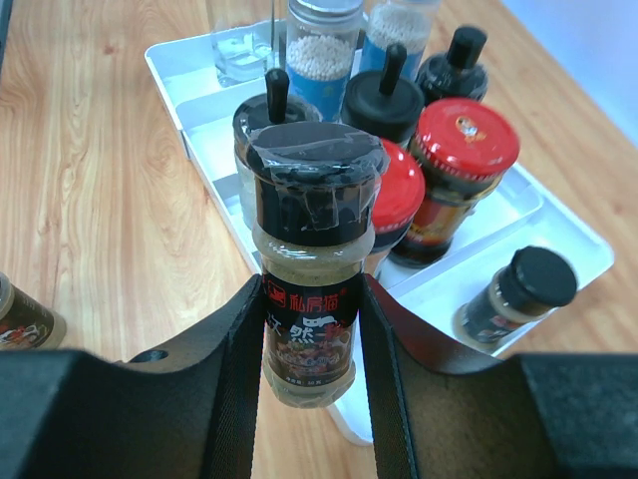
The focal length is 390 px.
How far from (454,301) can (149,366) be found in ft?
1.086

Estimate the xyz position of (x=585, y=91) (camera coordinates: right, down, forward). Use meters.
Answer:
(0.362, -0.195, 0.509)

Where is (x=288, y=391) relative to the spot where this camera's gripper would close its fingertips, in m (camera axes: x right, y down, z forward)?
(-0.009, 0.036, -0.007)

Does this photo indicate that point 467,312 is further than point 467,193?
Yes

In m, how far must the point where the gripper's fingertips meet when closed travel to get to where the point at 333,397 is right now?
0.043

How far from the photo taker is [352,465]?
0.267 feet

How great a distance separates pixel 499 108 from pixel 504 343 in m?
0.321

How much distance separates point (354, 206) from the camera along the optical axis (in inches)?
4.04

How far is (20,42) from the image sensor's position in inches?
18.29

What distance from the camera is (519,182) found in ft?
1.212

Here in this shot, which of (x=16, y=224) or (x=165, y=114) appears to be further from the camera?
(x=165, y=114)

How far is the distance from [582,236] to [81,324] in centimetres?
42.6

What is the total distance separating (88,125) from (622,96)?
0.641 m

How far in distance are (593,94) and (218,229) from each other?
0.529 meters

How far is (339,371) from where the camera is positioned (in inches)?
5.61

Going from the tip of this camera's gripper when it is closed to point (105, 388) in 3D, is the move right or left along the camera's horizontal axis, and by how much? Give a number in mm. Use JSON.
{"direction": "left", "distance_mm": 17}

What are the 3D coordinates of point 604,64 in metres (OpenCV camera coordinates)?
(0.379, -0.227, 0.499)

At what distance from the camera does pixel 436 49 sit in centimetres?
52.8

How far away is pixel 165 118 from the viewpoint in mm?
420

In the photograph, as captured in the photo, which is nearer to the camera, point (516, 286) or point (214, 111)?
point (516, 286)

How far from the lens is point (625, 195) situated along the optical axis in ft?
1.367

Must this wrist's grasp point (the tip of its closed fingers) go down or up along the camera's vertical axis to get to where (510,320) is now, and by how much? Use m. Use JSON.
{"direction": "down", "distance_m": 0.035}

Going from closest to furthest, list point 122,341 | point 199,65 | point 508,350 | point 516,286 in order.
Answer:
point 516,286 < point 122,341 < point 508,350 < point 199,65

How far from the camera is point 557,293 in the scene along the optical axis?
226 mm

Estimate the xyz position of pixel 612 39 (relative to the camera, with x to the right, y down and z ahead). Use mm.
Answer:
(378, -252, 485)

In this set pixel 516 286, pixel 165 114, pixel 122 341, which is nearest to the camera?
pixel 516 286
